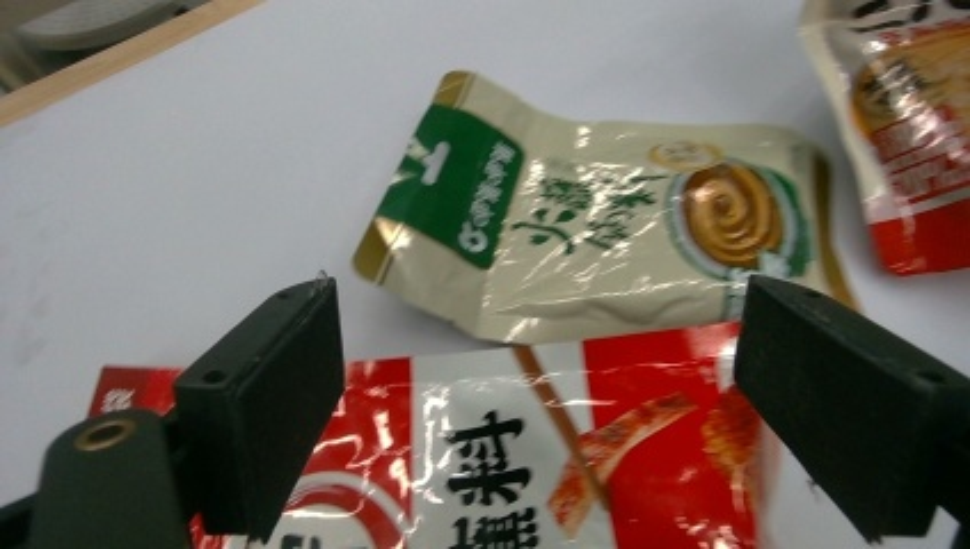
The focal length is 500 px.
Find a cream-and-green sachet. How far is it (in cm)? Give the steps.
Pixel: (563, 229)
Edge pixels: (388, 190), (838, 270)
Size in pixels = sqrt((838 - 388)^2 + (270 - 190)^2) = 457 px
Actual size ≈ 17.0 cm
Depth = focal length * actual size / size in pixels = 500 * 17.0 / 457 = 18.6 cm
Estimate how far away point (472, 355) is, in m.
0.171
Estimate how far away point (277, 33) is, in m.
0.326
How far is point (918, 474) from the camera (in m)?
0.063
